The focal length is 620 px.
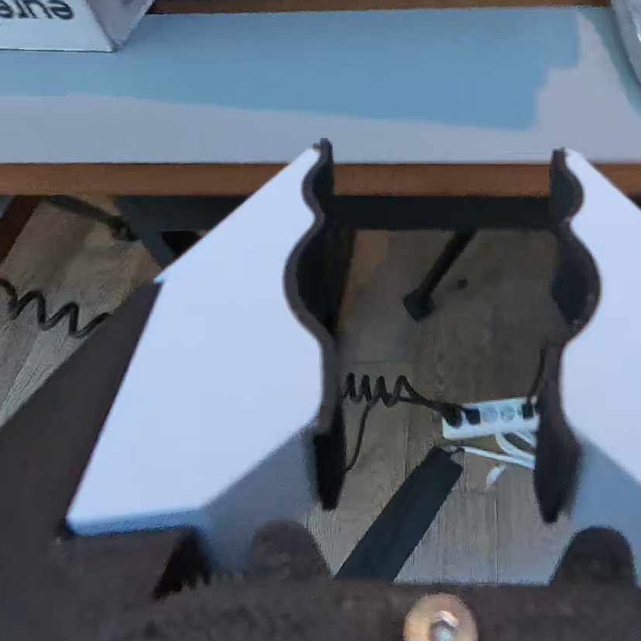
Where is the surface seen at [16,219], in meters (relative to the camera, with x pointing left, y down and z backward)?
(0.299, -0.114, -0.706)

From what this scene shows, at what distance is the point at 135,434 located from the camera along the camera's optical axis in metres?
0.08

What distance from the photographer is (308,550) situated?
65 millimetres

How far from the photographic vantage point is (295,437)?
75mm

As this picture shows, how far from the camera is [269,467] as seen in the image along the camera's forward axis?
0.07 meters

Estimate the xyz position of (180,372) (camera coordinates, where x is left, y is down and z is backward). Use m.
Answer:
(0.016, 0.005, -0.085)

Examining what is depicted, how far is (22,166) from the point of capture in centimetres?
42.2

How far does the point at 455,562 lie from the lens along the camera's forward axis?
110.4 centimetres

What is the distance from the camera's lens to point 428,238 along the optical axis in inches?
56.19

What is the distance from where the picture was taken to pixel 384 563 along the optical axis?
3.706 ft

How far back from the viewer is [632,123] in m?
0.33
